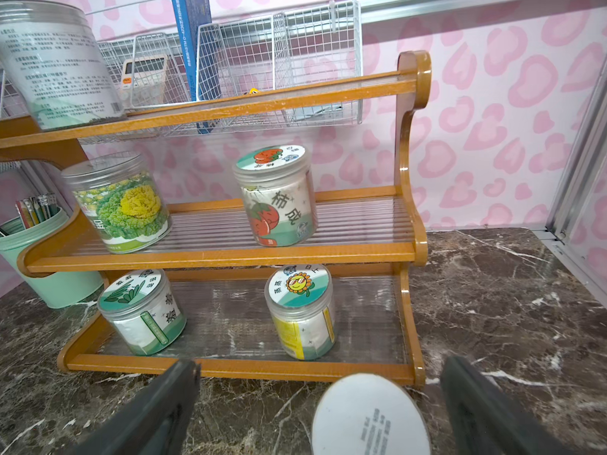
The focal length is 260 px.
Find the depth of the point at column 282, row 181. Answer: Looks like 254 millimetres.
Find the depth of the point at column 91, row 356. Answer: Looks like 386 millimetres.
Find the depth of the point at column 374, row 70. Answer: Looks like 449 millimetres.
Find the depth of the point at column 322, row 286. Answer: Looks like 305 millimetres.
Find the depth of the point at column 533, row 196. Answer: Looks like 495 millimetres.
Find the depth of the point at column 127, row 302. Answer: Looks like 343 millimetres.
